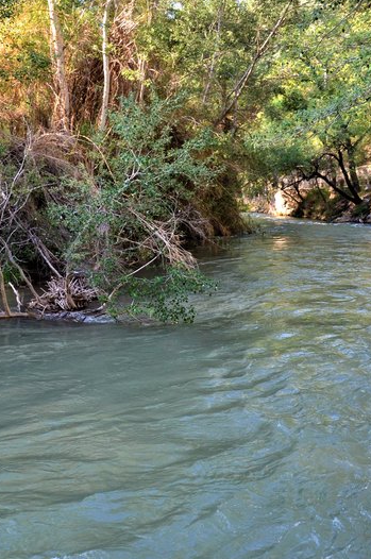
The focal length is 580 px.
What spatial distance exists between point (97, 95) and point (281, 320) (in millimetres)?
8296

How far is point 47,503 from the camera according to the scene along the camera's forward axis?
161 inches

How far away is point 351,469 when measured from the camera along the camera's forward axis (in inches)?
182

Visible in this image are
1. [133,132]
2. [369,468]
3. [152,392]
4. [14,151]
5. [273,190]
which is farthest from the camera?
[273,190]

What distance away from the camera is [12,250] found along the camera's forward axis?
10.7 meters

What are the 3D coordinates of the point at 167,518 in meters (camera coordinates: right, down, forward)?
(-0.12, 1.62, 3.93)

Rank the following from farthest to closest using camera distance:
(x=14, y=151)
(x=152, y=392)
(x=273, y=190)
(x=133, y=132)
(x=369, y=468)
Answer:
1. (x=273, y=190)
2. (x=14, y=151)
3. (x=133, y=132)
4. (x=152, y=392)
5. (x=369, y=468)

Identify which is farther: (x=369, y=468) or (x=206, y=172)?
(x=206, y=172)

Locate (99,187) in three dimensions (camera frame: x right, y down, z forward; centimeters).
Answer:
(-158, -168, 1051)

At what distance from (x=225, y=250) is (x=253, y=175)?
4.34 m

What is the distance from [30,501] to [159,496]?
94 centimetres

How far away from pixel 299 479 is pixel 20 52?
37.6 ft

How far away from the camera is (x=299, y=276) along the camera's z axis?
13864mm

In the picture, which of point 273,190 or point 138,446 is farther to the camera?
point 273,190

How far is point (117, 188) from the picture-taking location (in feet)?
30.4

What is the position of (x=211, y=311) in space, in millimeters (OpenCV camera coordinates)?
(446, 573, 10289)

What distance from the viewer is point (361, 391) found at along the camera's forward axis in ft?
20.8

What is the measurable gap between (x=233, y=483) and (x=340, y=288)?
8.53 meters

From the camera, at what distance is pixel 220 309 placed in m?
10.5

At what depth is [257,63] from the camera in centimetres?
1572

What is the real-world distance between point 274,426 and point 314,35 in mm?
7131

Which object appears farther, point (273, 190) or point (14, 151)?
point (273, 190)

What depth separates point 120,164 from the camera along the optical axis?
31.0ft
